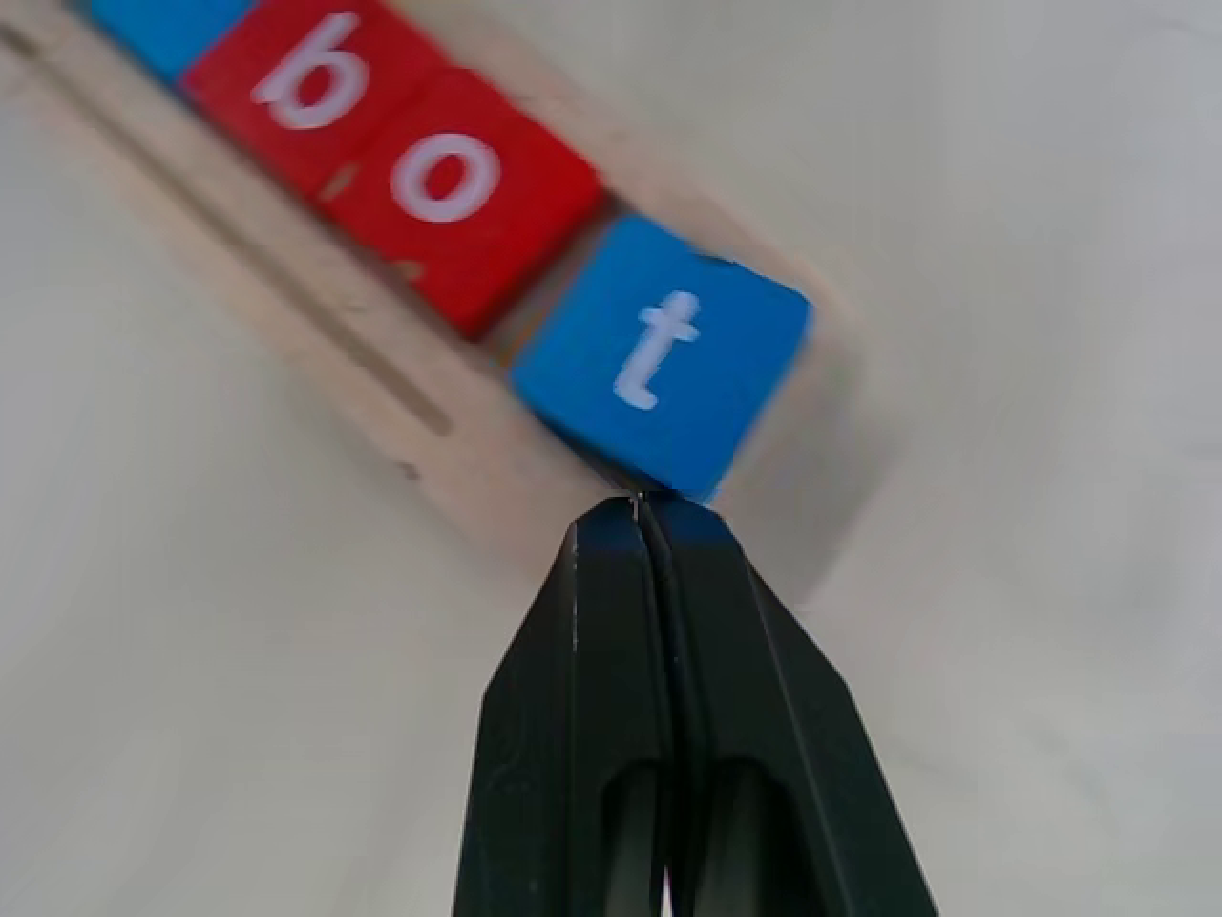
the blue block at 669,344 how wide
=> About 3 centimetres
